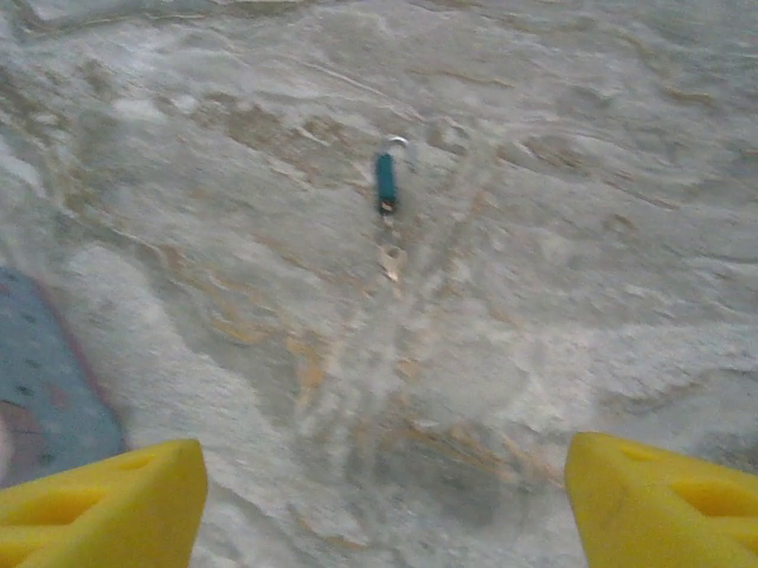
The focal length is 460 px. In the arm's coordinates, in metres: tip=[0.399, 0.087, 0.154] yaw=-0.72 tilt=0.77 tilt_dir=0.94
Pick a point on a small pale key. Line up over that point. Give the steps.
Small pale key: pixel (390, 260)
Going straight down, the gripper lands at: (408, 446)
Gap right in the image: about -0.007 m
Gap up in the image: about 0.095 m
Image right, in the arm's axes = (cos(yaw), sin(yaw)) = (cos(-0.72), sin(-0.72)) = (0.752, -0.659)
Image up, in the arm's axes = (-sin(yaw), cos(yaw)) = (0.659, 0.752)
Move = gap right * image right + gap up * image up = -0.007 * (0.752, -0.659) + 0.095 * (0.659, 0.752) = (0.057, 0.076) m
New position = tip + move = (0.399, 0.087) + (0.057, 0.076) = (0.456, 0.163) m
Distance to move = sqrt(0.057^2 + 0.076^2) = 0.095 m
Lined up before the move (within 0.02 m)? 0.095 >= 0.02, so no
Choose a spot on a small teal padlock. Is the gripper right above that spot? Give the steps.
Small teal padlock: pixel (385, 182)
Going straight down, the gripper lands at: (408, 446)
Gap right in the image: about -0.007 m
Gap up in the image: about 0.131 m
Image right, in the arm's axes = (cos(yaw), sin(yaw)) = (cos(-0.72), sin(-0.72)) = (0.752, -0.659)
Image up, in the arm's axes = (-sin(yaw), cos(yaw)) = (0.659, 0.752)
Move = gap right * image right + gap up * image up = -0.007 * (0.752, -0.659) + 0.131 * (0.659, 0.752) = (0.081, 0.103) m
New position = tip + move = (0.399, 0.087) + (0.081, 0.103) = (0.480, 0.190) m
Distance to move = sqrt(0.081^2 + 0.103^2) = 0.131 m
Lined up (within 0.02 m)? 0.131 >= 0.02, so no
